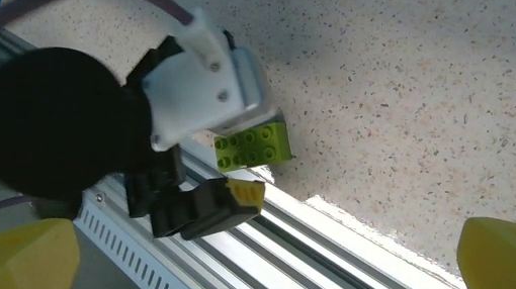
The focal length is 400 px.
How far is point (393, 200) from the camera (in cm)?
28.4
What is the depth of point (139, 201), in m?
0.264
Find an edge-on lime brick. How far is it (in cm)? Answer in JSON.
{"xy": [262, 145], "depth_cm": 32.1}
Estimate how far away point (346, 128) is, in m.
0.307
